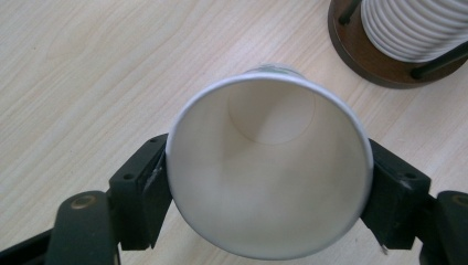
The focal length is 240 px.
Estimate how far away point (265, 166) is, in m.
0.117
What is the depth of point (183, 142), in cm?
8.6
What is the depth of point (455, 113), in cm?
17.7
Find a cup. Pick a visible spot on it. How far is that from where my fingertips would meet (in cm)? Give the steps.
Where the fingertips would meet: pixel (254, 148), depth ≈ 11.4 cm
Cup: pixel (270, 162), depth ≈ 11.9 cm
Ahead = object depth − fingertip depth = 11.9 − 11.4 = 0.5 cm
Right of the fingertips ≈ 0.9 cm
Down from the fingertips ≈ 0.8 cm
Straight-line distance = √(ahead² + right² + down²) = √(0.5² + 0.9² + 0.8²) = 1.3 cm
